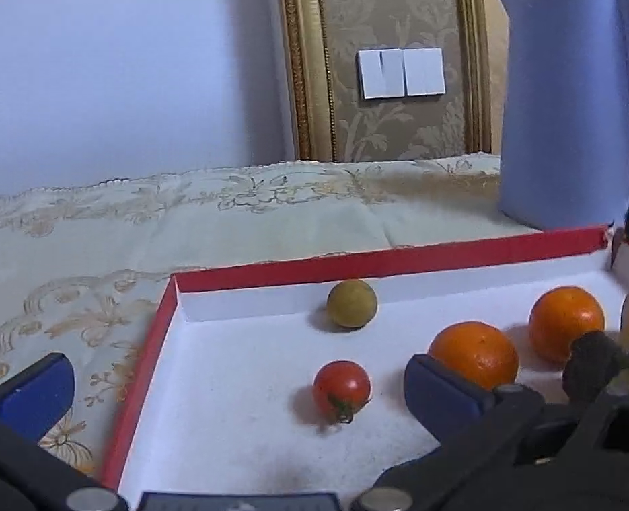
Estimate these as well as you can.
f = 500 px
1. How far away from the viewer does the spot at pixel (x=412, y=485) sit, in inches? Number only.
2.7
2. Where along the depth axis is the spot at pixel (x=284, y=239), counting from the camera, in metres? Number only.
0.430
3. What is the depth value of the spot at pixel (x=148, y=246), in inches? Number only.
17.0
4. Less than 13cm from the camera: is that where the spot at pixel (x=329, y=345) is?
no
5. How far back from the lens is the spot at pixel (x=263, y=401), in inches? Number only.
9.4
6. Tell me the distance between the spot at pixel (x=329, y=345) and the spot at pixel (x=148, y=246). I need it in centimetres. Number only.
22.6
